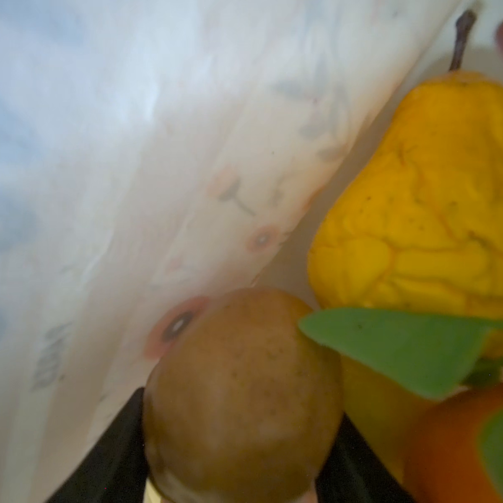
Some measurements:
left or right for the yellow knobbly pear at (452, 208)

right

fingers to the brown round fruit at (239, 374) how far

0.034 meters

